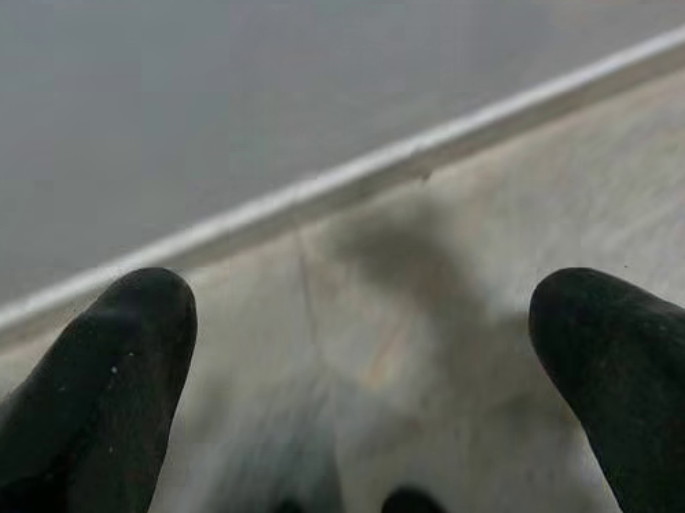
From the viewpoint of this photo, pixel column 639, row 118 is 69.0 centimetres away.
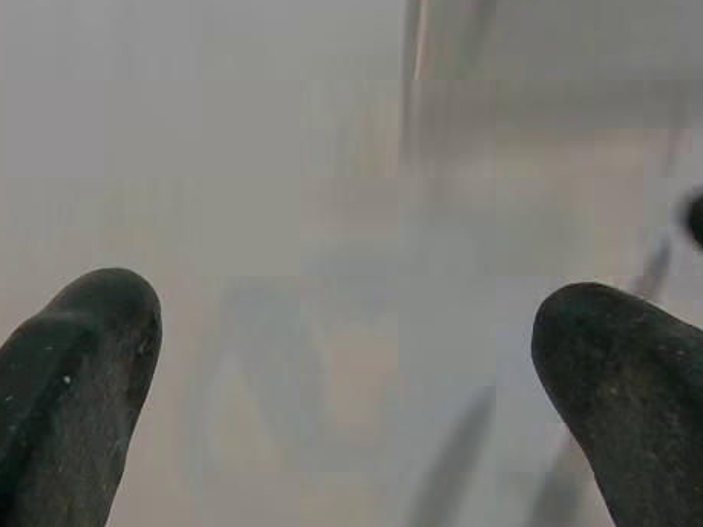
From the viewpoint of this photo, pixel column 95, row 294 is 8.5 centimetres away.
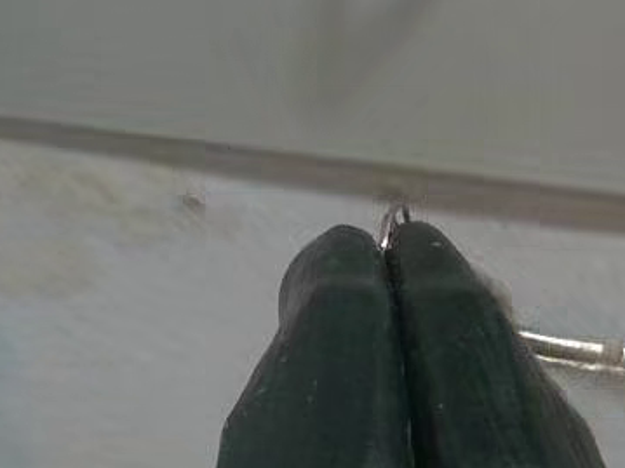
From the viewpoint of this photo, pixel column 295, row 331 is 7.0 centimetres away.
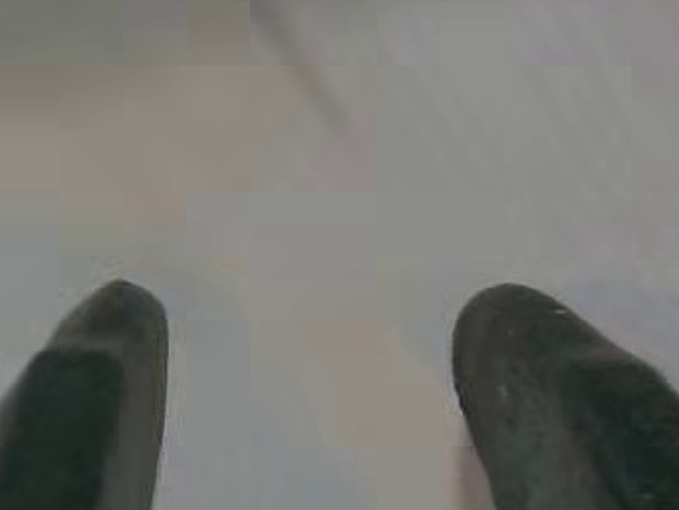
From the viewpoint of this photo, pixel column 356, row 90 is 9.9 centimetres away.
